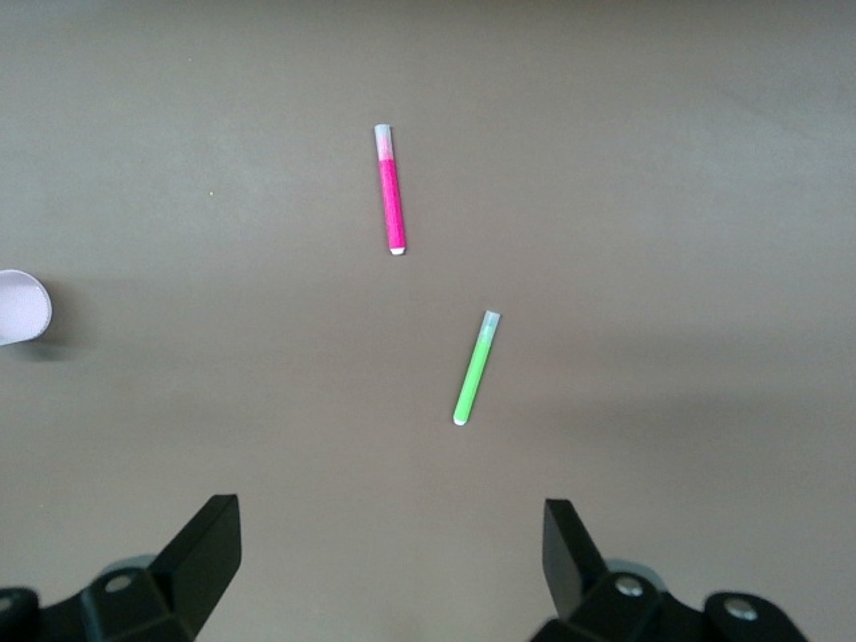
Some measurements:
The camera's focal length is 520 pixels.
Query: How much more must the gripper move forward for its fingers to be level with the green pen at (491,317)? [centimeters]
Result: 40.2 cm in the pointing direction.
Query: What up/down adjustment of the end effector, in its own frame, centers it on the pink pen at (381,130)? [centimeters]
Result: Move 21.3 cm up.
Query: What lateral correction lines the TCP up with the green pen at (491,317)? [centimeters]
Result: Probably 8.0 cm right.
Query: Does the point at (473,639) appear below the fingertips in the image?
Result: Yes.
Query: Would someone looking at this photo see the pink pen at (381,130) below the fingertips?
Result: No.
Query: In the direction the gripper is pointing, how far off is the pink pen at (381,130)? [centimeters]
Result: Around 39.3 cm to go.
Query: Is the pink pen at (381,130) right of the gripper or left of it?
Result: Hmm, left.
